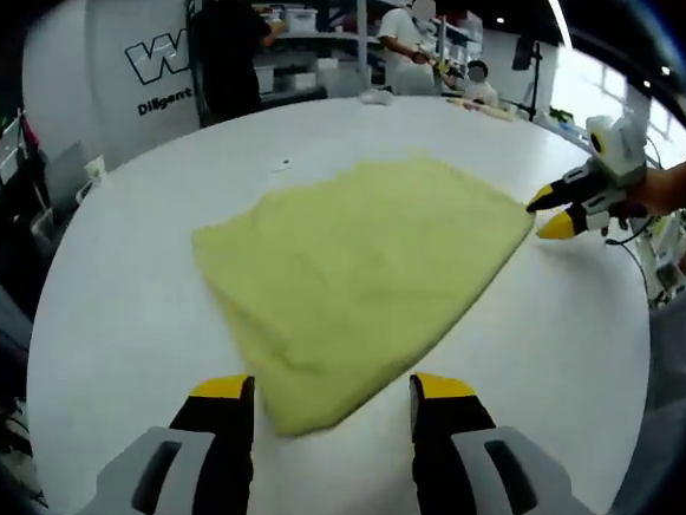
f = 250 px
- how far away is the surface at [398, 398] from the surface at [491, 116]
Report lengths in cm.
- 134.6 cm
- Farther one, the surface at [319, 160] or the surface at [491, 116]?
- the surface at [491, 116]
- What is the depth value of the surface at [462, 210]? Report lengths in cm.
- 25.9 cm
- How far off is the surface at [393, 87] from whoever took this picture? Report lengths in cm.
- 121.3 cm
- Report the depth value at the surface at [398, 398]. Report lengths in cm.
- 12.6 cm
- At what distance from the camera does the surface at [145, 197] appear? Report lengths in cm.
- 32.8 cm
